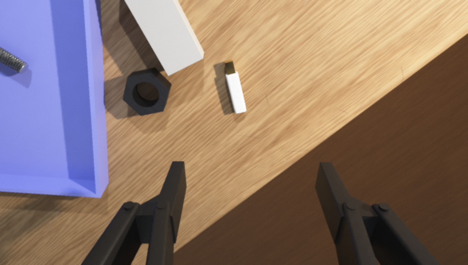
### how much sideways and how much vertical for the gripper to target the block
Left 0.065 m, up 0.052 m.

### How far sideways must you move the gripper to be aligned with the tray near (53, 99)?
Left 0.186 m.

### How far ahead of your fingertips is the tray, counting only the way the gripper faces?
Approx. 0.133 m.

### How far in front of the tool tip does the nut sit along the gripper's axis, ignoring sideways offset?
Approx. 0.129 m.

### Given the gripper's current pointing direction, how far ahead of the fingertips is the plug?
Approx. 0.137 m.

